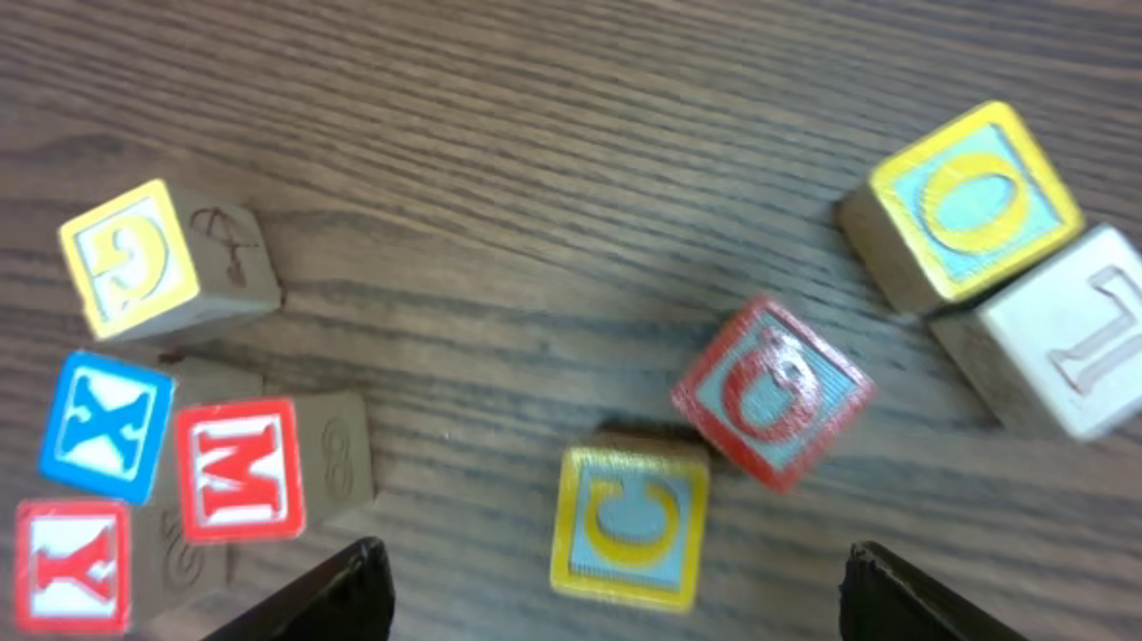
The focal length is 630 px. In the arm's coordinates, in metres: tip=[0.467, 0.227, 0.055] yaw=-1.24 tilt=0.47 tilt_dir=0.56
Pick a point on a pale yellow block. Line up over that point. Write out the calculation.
Pale yellow block: at (1084, 340)
Where the gripper would land: (629, 526)
Gap right in the picture ≈ 0.084 m
Gap up in the picture ≈ 0.037 m
Picture right, in the arm's axes = (cos(yaw), sin(yaw)) = (cos(-1.24), sin(-1.24)) = (0.325, -0.946)
Picture up, in the arm's axes = (-sin(yaw), cos(yaw)) = (0.946, 0.325)
Move = gap right × picture right + gap up × picture up = 0.084 × (0.325, -0.946) + 0.037 × (0.946, 0.325) = (0.062, -0.067) m
New position = tip + move = (0.467, 0.227) + (0.062, -0.067) = (0.529, 0.160) m
Distance to move = √(0.062² + (-0.067)²) = 0.091 m
Already lined up (within 0.02 m)? 0.091 ≥ 0.02, so no
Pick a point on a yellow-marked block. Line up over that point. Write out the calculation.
Yellow-marked block: at (959, 213)
Where the gripper would land: (629, 526)
Gap right in the picture ≈ 0.061 m
Gap up in the picture ≈ 0.061 m
Picture right, in the arm's axes = (cos(yaw), sin(yaw)) = (cos(-1.24), sin(-1.24)) = (0.325, -0.946)
Picture up, in the arm's axes = (-sin(yaw), cos(yaw)) = (0.946, 0.325)
Move = gap right × picture right + gap up × picture up = 0.061 × (0.325, -0.946) + 0.061 × (0.946, 0.325) = (0.078, -0.038) m
New position = tip + move = (0.467, 0.227) + (0.078, -0.038) = (0.545, 0.189) m
Distance to move = √(0.078² + (-0.038)²) = 0.087 m
Already lined up (within 0.02 m)? 0.087 ≥ 0.02, so no
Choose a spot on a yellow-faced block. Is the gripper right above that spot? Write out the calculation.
Yellow-faced block: at (165, 250)
Where the gripper would land: (629, 526)
Gap right in the picture ≈ -0.106 m
Gap up in the picture ≈ 0.058 m
Picture right, in the arm's axes = (cos(yaw), sin(yaw)) = (cos(-1.24), sin(-1.24)) = (0.325, -0.946)
Picture up, in the arm's axes = (-sin(yaw), cos(yaw)) = (0.946, 0.325)
Move = gap right × picture right + gap up × picture up = -0.106 × (0.325, -0.946) + 0.058 × (0.946, 0.325) = (0.020, 0.119) m
New position = tip + move = (0.467, 0.227) + (0.020, 0.119) = (0.487, 0.346) m
Distance to move = √(0.020² + 0.119²) = 0.121 m
Lined up (within 0.02 m)? 0.121 ≥ 0.02, so no
